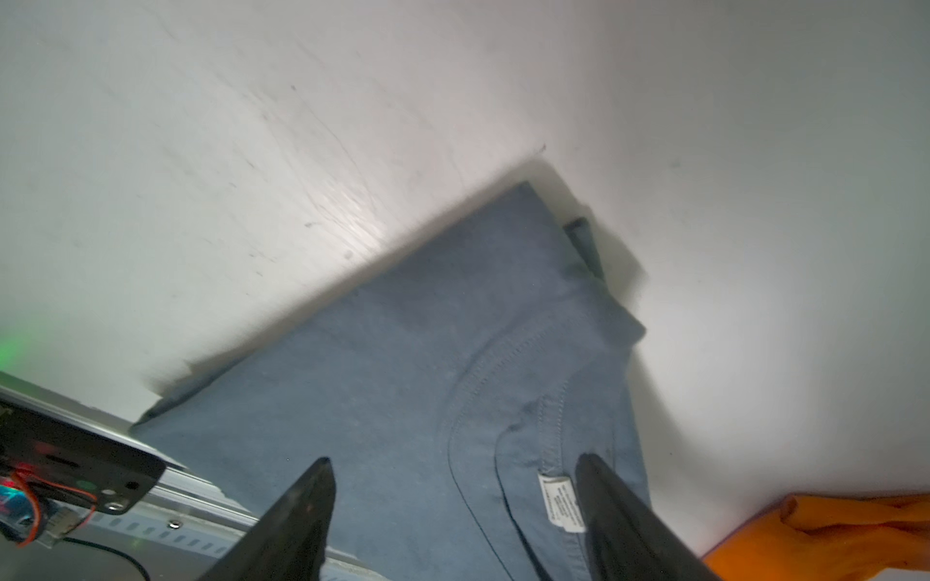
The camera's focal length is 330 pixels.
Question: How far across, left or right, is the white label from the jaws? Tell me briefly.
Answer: Roughly 6.1 centimeters to the right.

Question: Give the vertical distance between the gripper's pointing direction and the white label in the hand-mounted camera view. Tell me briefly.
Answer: About 11.0 centimeters down.

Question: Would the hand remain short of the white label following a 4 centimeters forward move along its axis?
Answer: yep

